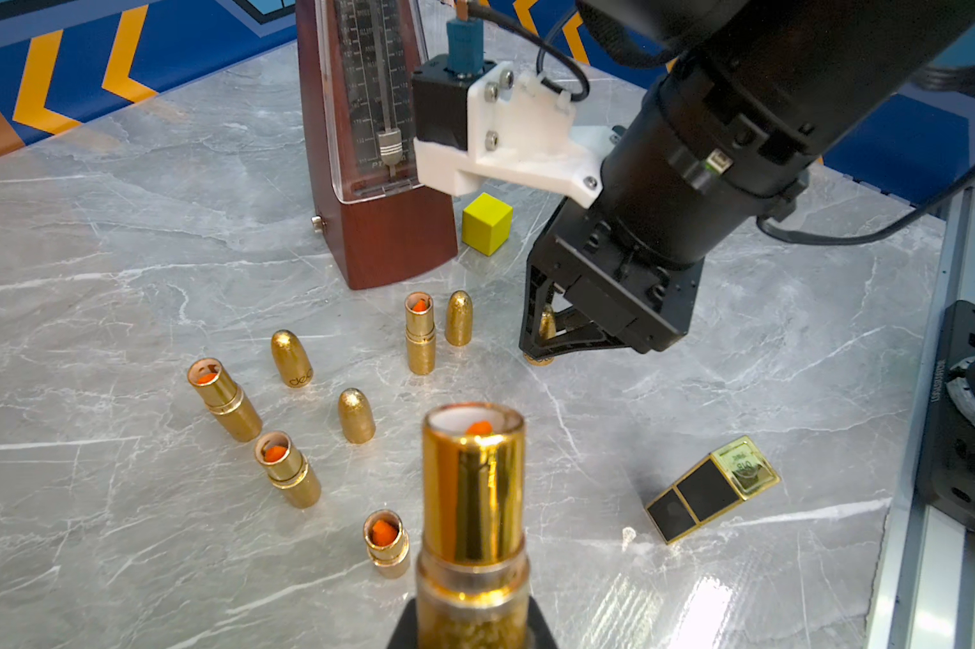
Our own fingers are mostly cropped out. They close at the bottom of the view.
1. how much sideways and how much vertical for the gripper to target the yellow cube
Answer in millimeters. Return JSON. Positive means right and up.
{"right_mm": 12, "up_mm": 41}
